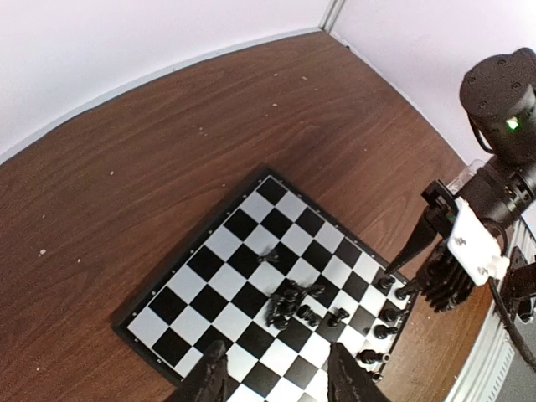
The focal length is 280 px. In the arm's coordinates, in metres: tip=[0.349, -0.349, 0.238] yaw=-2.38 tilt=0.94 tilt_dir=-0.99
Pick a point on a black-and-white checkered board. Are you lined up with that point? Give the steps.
Black-and-white checkered board: at (211, 297)
Going straight down, the gripper lands at: (229, 348)
Offset right in the image ≈ -0.024 m
Offset up in the image ≈ 0.055 m
Image right, in the arm's axes = (cos(yaw), sin(yaw)) = (cos(-2.38), sin(-2.38)) = (-0.724, -0.690)
Image up, in the arm's axes = (-sin(yaw), cos(yaw)) = (0.690, -0.724)
Move = offset right * image right + offset up * image up = -0.024 * (-0.724, -0.690) + 0.055 * (0.690, -0.724) = (0.055, -0.023) m
Target = tip + move = (0.349, -0.349) + (0.055, -0.023) = (0.404, -0.372) m
Distance to move = sqrt(0.055^2 + (-0.023)^2) = 0.060 m
Lined up (within 0.02 m)? 0.060 >= 0.02, so no
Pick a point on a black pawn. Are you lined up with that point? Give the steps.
Black pawn: at (382, 331)
Going straight down, the gripper lands at: (229, 348)
Offset right in the image ≈ 0.183 m
Offset up in the image ≈ 0.018 m
Image right, in the arm's axes = (cos(yaw), sin(yaw)) = (cos(-2.38), sin(-2.38)) = (-0.724, -0.690)
Image up, in the arm's axes = (-sin(yaw), cos(yaw)) = (0.690, -0.724)
Move = offset right * image right + offset up * image up = 0.183 * (-0.724, -0.690) + 0.018 * (0.690, -0.724) = (-0.120, -0.139) m
Target = tip + move = (0.349, -0.349) + (-0.120, -0.139) = (0.229, -0.488) m
Distance to move = sqrt((-0.120)^2 + (-0.139)^2) = 0.184 m
Lined up (within 0.02 m)? 0.184 >= 0.02, so no
